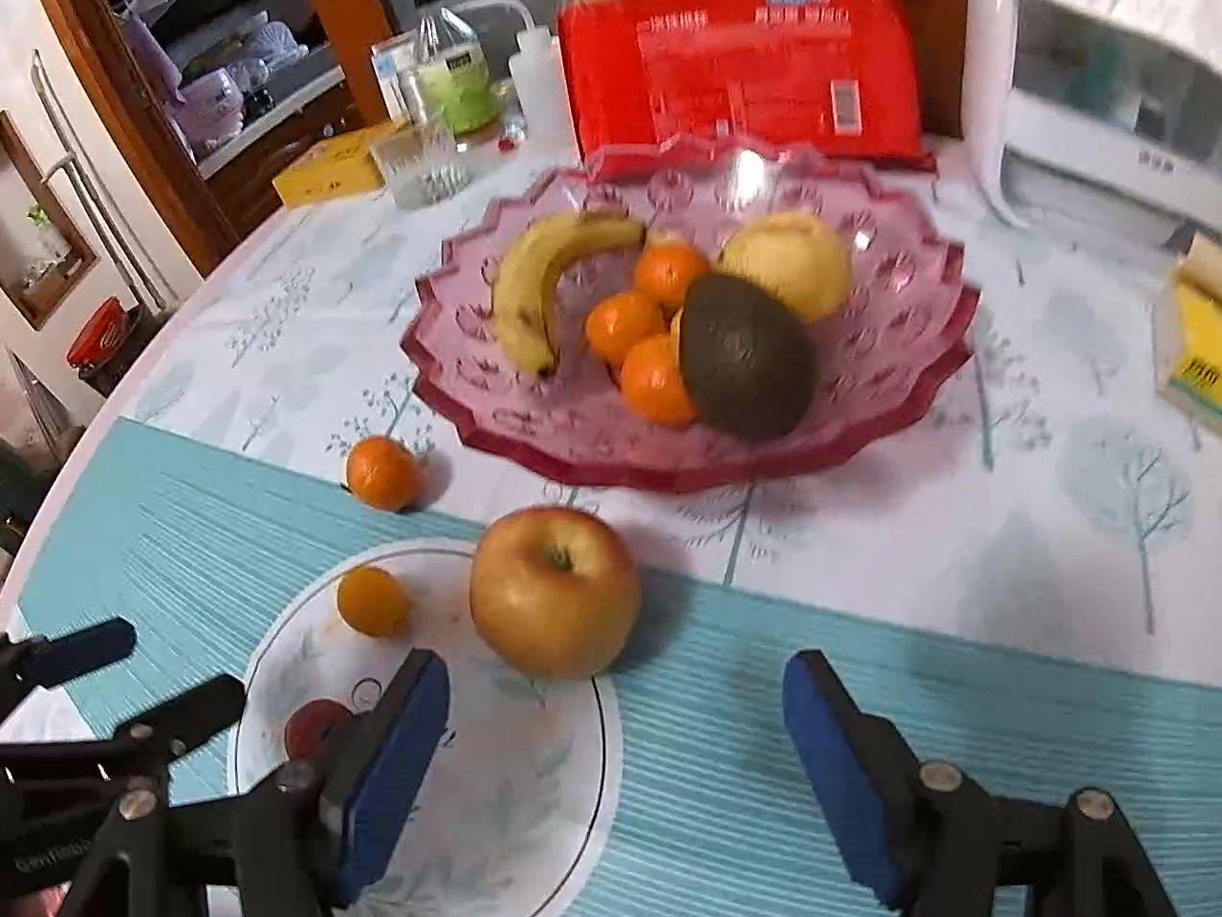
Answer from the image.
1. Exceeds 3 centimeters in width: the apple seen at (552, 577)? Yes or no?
Yes.
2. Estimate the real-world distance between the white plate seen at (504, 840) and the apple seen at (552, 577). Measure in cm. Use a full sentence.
Between the white plate seen at (504, 840) and the apple seen at (552, 577), the distance is 11.1 centimeters.
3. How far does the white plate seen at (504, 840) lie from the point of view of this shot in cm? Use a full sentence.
From the lens, the white plate seen at (504, 840) is about 20.0 centimeters away.
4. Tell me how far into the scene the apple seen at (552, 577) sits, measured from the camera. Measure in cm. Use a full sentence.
In camera coordinates, the apple seen at (552, 577) has a depth of 19.2 centimeters.
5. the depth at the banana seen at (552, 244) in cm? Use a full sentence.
From the viewpoint of this photo, the banana seen at (552, 244) is 29.4 centimeters away.
